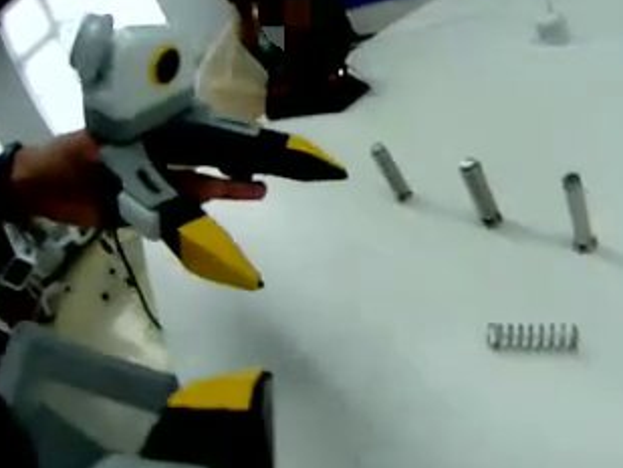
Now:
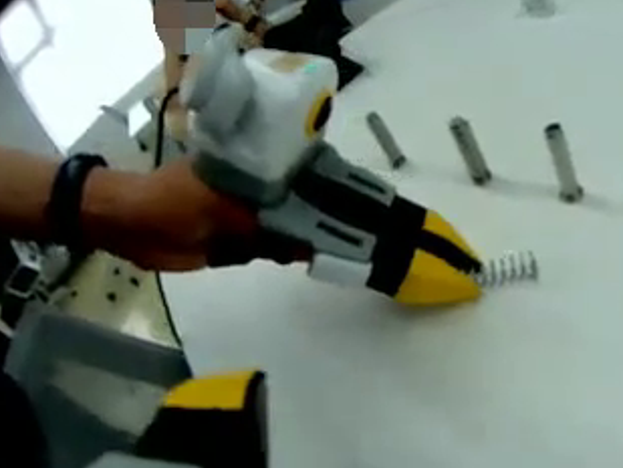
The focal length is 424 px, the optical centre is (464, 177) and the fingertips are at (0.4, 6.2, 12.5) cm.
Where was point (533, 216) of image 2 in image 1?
[544, 265]
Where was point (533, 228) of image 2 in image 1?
[544, 278]
